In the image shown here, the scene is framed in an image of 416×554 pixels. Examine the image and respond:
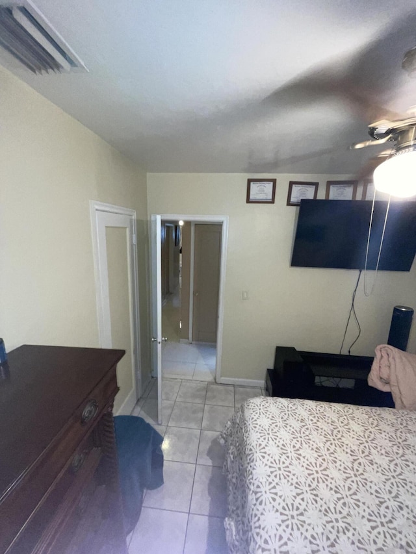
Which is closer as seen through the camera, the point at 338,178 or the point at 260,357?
the point at 338,178

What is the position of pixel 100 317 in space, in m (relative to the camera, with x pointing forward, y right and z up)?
(1.60, -0.79, -0.30)

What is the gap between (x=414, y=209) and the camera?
197 centimetres

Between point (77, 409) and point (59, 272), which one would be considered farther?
point (59, 272)

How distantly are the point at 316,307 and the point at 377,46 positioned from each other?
2155mm

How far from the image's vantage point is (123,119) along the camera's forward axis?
1221mm

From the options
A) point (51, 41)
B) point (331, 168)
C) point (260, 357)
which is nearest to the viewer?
point (51, 41)

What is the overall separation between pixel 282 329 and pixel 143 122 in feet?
7.59

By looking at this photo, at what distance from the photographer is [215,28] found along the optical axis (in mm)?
650

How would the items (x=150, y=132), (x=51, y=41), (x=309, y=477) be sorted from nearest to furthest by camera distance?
1. (x=51, y=41)
2. (x=309, y=477)
3. (x=150, y=132)

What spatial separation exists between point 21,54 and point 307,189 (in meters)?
2.20

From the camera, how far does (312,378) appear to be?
218 cm

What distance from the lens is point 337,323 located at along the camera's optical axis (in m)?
2.43

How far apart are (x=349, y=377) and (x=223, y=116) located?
7.93ft

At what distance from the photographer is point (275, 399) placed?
4.99ft

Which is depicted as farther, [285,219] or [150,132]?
[285,219]

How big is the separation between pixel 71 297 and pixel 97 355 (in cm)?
57

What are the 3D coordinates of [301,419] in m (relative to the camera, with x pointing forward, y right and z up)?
(1.32, 0.57, -0.87)

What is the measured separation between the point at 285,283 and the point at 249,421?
58.8 inches

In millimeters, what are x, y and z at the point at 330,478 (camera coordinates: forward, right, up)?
(1009, 567, -933)

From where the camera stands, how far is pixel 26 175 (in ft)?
3.16

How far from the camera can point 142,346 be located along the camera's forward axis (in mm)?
2504

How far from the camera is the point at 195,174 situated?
230cm
